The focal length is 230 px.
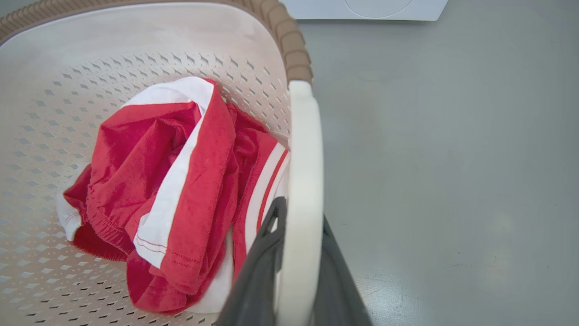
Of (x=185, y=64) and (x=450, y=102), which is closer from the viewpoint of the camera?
(x=185, y=64)

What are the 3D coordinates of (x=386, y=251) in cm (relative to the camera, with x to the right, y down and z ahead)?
(8.6, 7.8, 19.8)

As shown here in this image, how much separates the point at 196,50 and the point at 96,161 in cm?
11.4

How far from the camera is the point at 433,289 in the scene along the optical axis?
0.18 m

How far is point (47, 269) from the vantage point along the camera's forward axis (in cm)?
17.8

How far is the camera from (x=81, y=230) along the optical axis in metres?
0.18

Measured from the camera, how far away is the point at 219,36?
11.9cm

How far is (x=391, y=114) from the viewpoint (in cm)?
22.0

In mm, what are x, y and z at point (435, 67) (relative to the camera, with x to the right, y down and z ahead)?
(147, -97, 224)

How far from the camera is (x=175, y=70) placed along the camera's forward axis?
6.01 inches

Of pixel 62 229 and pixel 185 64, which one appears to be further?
pixel 62 229

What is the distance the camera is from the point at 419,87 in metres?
0.22

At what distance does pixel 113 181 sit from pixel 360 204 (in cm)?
20.0

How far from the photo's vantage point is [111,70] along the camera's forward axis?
158 millimetres

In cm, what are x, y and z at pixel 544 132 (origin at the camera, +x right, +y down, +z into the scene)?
(21.8, -2.7, 18.2)

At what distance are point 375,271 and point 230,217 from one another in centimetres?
13.5

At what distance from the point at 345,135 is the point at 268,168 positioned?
100mm

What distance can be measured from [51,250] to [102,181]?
0.10 m

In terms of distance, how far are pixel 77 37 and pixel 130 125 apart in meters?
0.06

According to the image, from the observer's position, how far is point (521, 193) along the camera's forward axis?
17.7 cm

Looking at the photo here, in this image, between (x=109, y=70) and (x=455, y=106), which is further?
(x=455, y=106)
